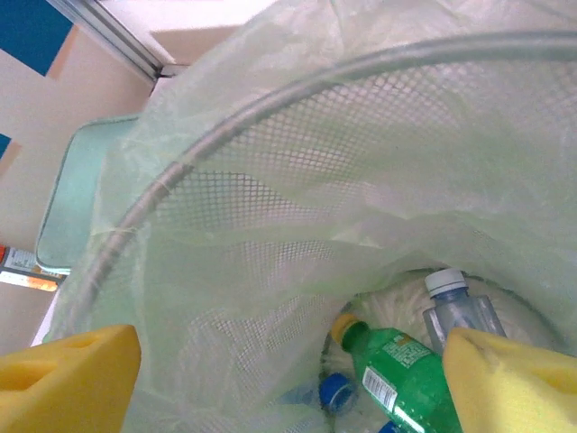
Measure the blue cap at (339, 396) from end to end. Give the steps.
Physical size ≈ 3.5 cm
Edge pixels: (323, 380), (350, 407)
Size in pixels = √((350 − 323)² + (407 − 380)²) = 38 px
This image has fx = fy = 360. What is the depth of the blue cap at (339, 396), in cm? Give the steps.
Distance = focal length × physical size ÷ size in pixels = 360 × 3.5 ÷ 38 = 33.2 cm
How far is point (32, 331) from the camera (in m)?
0.611
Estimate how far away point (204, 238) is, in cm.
15.9
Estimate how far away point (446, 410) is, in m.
0.219
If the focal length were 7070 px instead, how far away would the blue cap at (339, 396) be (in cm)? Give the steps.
Distance = focal length × physical size ÷ size in pixels = 7070 × 3.5 ÷ 38 = 651.2 cm
